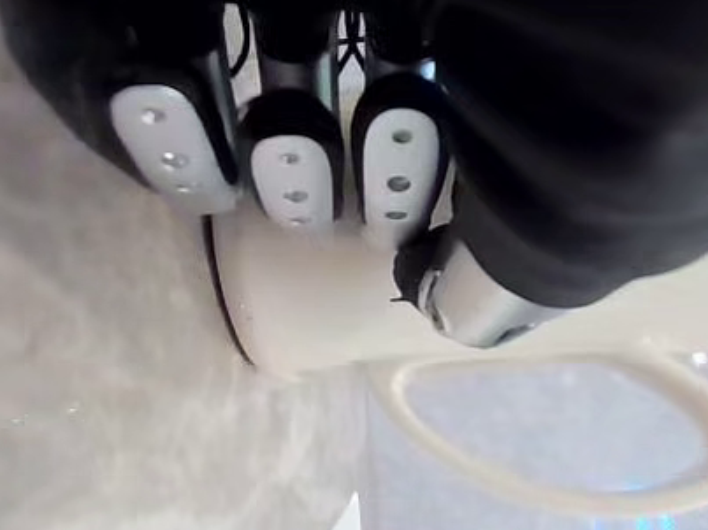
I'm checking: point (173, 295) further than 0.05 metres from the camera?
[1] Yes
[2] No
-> 1
